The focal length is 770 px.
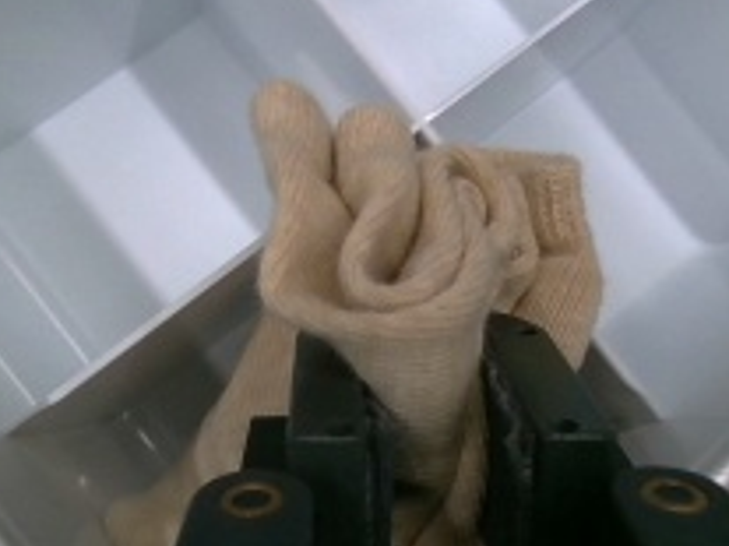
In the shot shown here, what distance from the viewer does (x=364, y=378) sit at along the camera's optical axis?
83mm

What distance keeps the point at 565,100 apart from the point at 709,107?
33mm

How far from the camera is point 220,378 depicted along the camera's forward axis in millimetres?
162

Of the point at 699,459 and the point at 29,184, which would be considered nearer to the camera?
the point at 699,459

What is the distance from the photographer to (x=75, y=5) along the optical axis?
142mm

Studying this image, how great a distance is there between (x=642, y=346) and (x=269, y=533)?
0.133m

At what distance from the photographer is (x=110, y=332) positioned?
0.530 feet

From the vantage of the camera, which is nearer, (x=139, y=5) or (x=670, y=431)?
(x=670, y=431)

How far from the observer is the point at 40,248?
16.3 centimetres

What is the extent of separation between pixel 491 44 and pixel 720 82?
0.052m

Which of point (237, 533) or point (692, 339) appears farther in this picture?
point (692, 339)

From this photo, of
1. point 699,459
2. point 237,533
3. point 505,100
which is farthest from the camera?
point 505,100

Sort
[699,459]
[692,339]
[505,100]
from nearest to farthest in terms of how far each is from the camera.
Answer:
[699,459]
[505,100]
[692,339]

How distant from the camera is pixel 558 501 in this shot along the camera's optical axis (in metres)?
0.071

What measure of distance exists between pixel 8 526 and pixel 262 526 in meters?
0.041

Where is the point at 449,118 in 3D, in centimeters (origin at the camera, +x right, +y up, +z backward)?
(1.3, 2.5, -12.4)

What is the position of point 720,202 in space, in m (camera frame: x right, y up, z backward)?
(0.084, 0.016, -0.183)

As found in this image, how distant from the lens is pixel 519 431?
7.6 centimetres

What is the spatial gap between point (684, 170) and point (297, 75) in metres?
0.096

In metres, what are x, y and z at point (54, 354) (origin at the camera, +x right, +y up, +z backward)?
(-0.063, -0.017, -0.154)

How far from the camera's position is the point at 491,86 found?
0.131 meters

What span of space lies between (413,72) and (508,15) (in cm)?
2.8

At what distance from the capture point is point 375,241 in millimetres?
85
